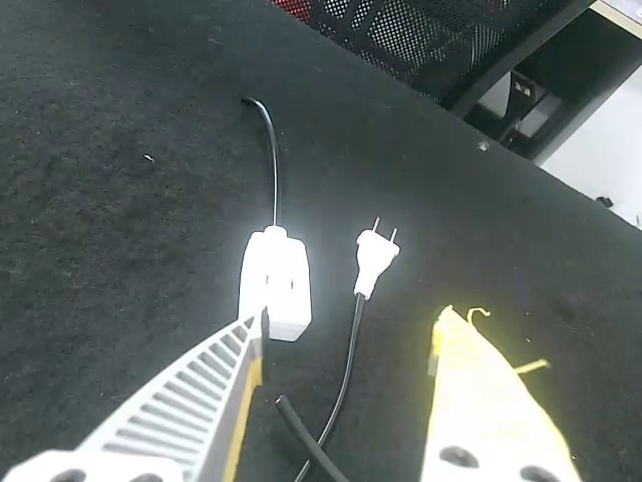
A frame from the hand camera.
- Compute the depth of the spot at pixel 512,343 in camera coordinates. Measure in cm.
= 26.5
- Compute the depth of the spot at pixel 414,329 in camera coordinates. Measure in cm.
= 24.6
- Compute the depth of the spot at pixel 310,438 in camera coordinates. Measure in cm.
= 18.8
